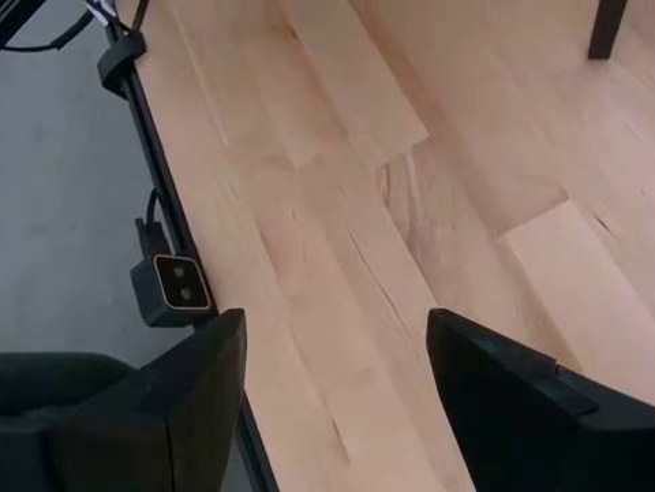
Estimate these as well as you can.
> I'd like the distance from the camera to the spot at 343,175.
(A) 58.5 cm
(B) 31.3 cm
B
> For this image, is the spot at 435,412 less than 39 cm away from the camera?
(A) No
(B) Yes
B
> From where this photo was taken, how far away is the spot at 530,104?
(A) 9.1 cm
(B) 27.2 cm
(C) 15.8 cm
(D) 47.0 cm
B
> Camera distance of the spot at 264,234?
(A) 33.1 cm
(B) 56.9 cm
A
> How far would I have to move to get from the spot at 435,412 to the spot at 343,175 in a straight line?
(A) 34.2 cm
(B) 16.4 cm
B
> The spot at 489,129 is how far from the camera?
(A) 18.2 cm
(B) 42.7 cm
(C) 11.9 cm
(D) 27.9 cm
D
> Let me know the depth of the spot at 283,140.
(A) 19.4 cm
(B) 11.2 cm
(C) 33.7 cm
C
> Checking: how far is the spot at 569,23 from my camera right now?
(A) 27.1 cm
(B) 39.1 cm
A
